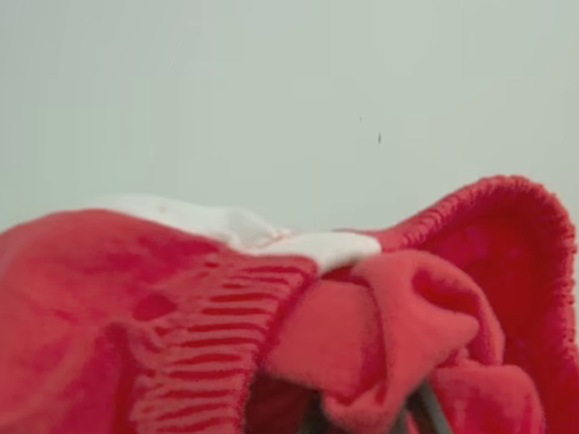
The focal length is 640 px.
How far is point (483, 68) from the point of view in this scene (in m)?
0.690

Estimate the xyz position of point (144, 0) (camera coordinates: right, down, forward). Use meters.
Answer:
(-0.110, -0.164, 0.530)

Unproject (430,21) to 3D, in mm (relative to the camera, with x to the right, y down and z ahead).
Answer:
(141, -191, 648)

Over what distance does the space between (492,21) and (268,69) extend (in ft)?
0.852

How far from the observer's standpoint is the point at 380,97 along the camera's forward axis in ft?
2.120

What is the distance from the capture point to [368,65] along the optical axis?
0.630 metres

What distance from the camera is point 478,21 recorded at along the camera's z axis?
0.673 m

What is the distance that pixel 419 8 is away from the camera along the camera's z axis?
63.8cm

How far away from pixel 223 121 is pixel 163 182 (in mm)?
75

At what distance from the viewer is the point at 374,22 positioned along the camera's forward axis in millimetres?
623

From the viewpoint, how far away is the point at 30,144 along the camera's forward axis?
0.517 meters

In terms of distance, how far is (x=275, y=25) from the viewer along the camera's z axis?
0.580 meters

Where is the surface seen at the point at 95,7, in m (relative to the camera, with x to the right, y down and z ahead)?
(-0.143, -0.154, 0.516)

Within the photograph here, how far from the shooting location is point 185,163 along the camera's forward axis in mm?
574

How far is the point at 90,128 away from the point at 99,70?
45 millimetres
